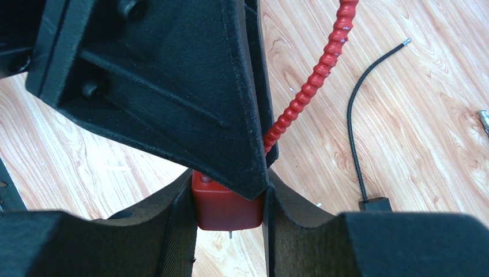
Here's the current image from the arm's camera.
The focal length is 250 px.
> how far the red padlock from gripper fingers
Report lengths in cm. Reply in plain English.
Straight-line range from the fingertips to the red padlock: 4 centimetres.
